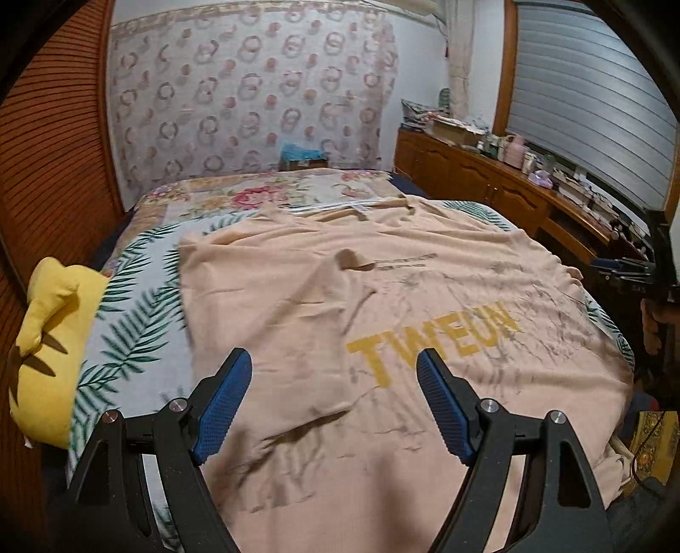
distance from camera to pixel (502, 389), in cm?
Around 16.7 centimetres
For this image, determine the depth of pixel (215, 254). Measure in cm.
Around 23.7 centimetres
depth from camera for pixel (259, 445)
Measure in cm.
Around 12.8 centimetres
